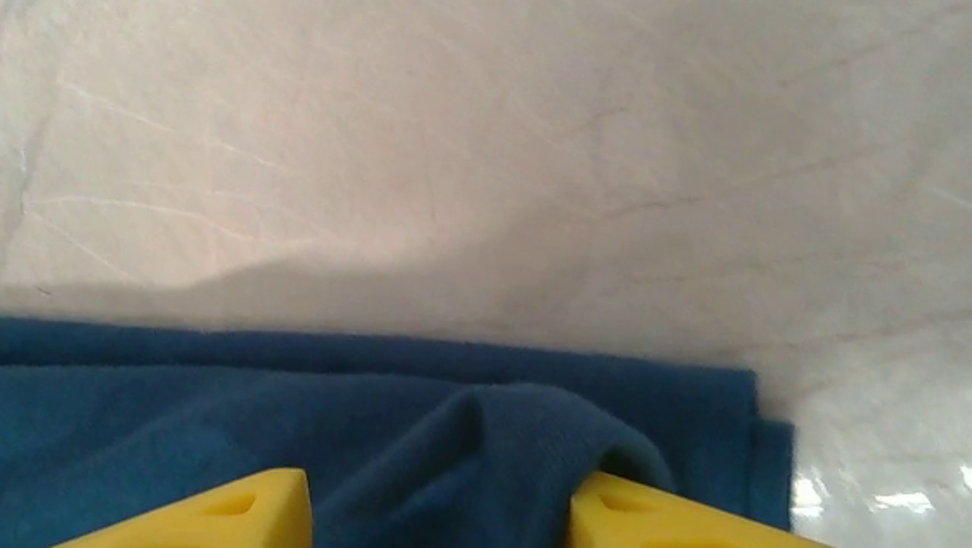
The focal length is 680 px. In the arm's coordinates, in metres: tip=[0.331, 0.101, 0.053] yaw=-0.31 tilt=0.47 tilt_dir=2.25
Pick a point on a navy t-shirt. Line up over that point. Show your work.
Navy t-shirt: pixel (390, 455)
Spot straight below the gripper: (433, 493)
Gap right in the image ≈ -0.009 m
Gap up in the image ≈ 0.001 m
Image right, in the arm's axes = (cos(yaw), sin(yaw)) = (cos(-0.31), sin(-0.31)) = (0.952, -0.305)
Image up, in the arm's axes = (-sin(yaw), cos(yaw)) = (0.305, 0.952)
Move = gap right * image right + gap up * image up = -0.009 * (0.952, -0.305) + 0.001 * (0.305, 0.952) = (-0.008, 0.004) m
Target = tip + move = (0.331, 0.101) + (-0.008, 0.004) = (0.323, 0.105) m
Length of the move = sqrt((-0.008)^2 + 0.004^2) = 0.009 m
Lined up to begin with (within 0.02 m)? 0.009 < 0.02, so yes
